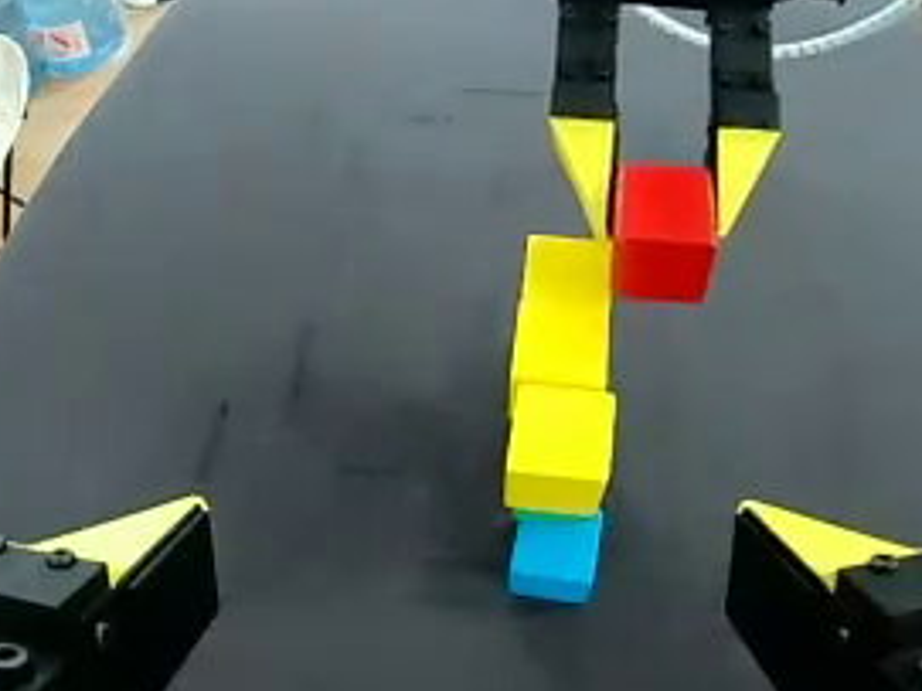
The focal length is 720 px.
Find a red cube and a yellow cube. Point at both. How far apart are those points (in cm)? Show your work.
Red cube: at (665, 202), depth ≈ 21.0 cm
Yellow cube: at (559, 457), depth ≈ 20.4 cm
Difference in the image plane ≈ 8.2 cm
Depth difference = 21.0 - 20.4 = 0.6 cm
Distance = sqrt(difference in the image plane^2 + depth difference^2) = sqrt(8.2^2 + 0.6^2) = 8.2 cm
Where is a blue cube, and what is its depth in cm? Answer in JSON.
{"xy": [559, 549], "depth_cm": 23.9}
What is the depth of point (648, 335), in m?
0.337
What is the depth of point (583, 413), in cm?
21.4
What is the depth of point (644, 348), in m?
0.332
